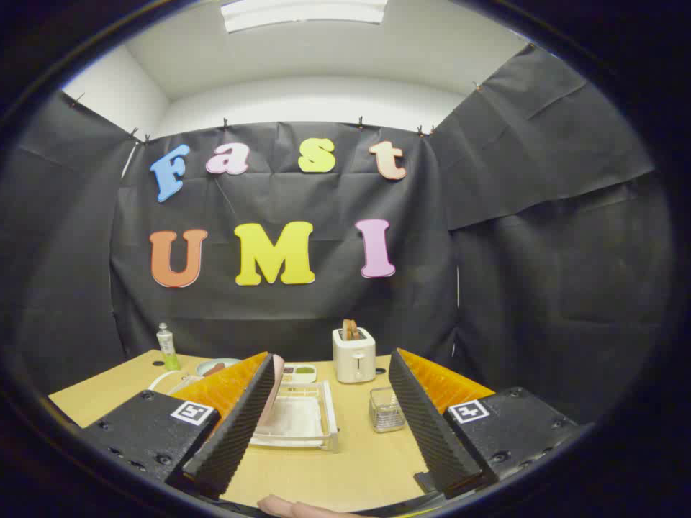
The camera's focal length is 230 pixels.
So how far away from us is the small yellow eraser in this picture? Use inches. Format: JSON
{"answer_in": null}

Point to a green bottle. Format: JSON
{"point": [167, 347]}

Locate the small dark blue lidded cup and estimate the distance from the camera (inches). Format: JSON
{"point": null, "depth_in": null}

Need to know the nearer one: the spot at pixel (309, 145) or the white toaster. Format: JSON
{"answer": "white toaster"}

